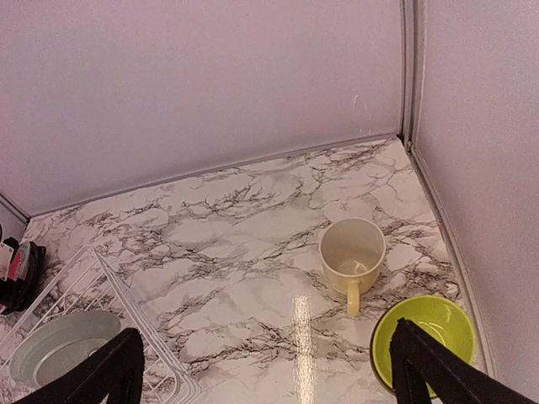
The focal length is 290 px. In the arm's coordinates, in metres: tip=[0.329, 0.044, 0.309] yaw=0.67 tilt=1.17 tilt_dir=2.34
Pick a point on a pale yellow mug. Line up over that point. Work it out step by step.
Pale yellow mug: pixel (352, 243)
Going straight down, the gripper lands at: (322, 385)
Error right in the picture ≈ 0.062 m
Error up in the picture ≈ 0.174 m
Picture right, in the arm's axes = (cos(yaw), sin(yaw)) = (cos(0.67), sin(0.67)) = (0.784, 0.621)
Picture up, in the arm's axes = (-sin(yaw), cos(yaw)) = (-0.621, 0.784)
Move = error right · picture right + error up · picture up = 0.062 · (0.784, 0.621) + 0.174 · (-0.621, 0.784) = (-0.059, 0.175) m
New position = tip + move = (0.329, 0.044) + (-0.059, 0.175) = (0.270, 0.219) m
Distance to move = √((-0.059)² + 0.175²) = 0.185 m
Lined up already (within 0.02 m)? 0.185 ≥ 0.02, so no
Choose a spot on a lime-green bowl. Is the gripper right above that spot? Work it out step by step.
Lime-green bowl: pixel (436, 315)
Going straight down, the gripper lands at: (322, 385)
Error right in the picture ≈ 0.144 m
Error up in the picture ≈ 0.052 m
Picture right, in the arm's axes = (cos(yaw), sin(yaw)) = (cos(0.67), sin(0.67)) = (0.784, 0.621)
Picture up, in the arm's axes = (-sin(yaw), cos(yaw)) = (-0.621, 0.784)
Move = error right · picture right + error up · picture up = 0.144 · (0.784, 0.621) + 0.052 · (-0.621, 0.784) = (0.081, 0.130) m
New position = tip + move = (0.329, 0.044) + (0.081, 0.130) = (0.410, 0.174) m
Distance to move = √(0.081² + 0.130²) = 0.153 m
Lined up (within 0.02 m)? 0.153 ≥ 0.02, so no
